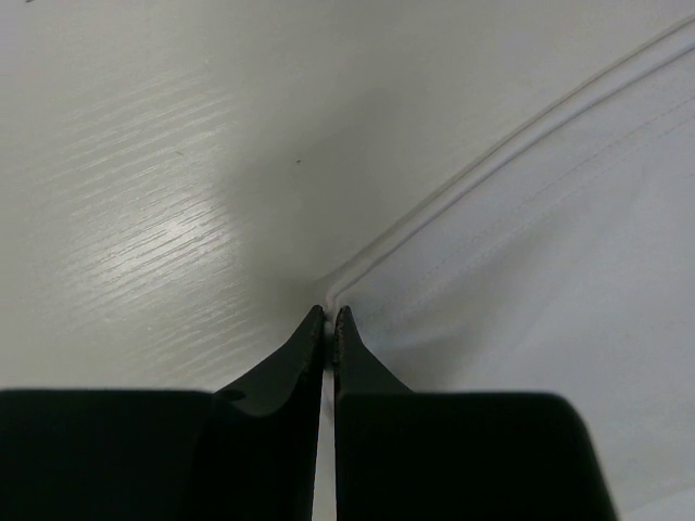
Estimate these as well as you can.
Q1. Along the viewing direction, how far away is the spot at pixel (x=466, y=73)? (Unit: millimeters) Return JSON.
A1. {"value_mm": 136}

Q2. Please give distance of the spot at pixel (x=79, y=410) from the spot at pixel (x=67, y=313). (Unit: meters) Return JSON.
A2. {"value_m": 0.133}

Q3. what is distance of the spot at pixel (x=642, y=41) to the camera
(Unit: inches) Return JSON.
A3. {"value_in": 5.5}

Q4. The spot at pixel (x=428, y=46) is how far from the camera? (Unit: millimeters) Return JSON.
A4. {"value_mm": 133}

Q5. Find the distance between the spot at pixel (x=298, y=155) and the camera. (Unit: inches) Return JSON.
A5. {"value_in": 5.4}

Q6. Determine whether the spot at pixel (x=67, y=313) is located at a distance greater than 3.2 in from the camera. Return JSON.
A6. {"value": true}

